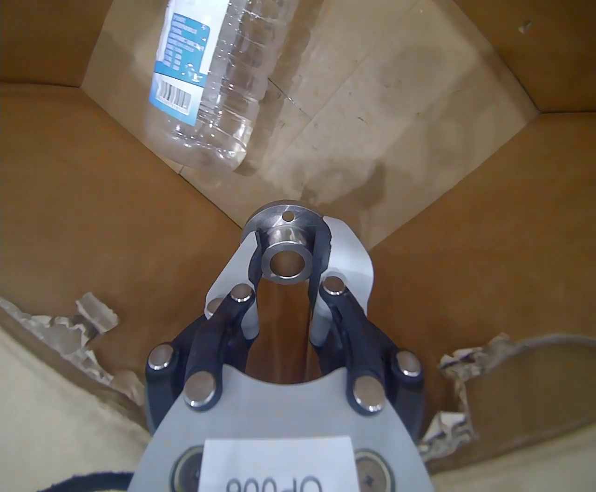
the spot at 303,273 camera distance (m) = 0.130
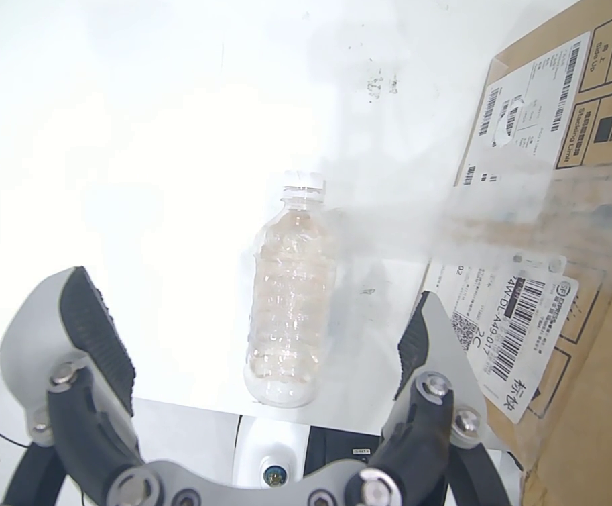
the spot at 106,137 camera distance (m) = 0.254
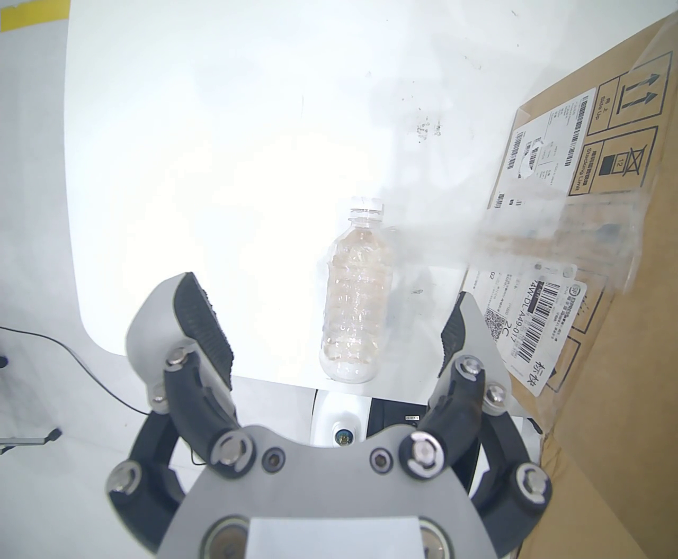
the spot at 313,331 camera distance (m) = 0.307
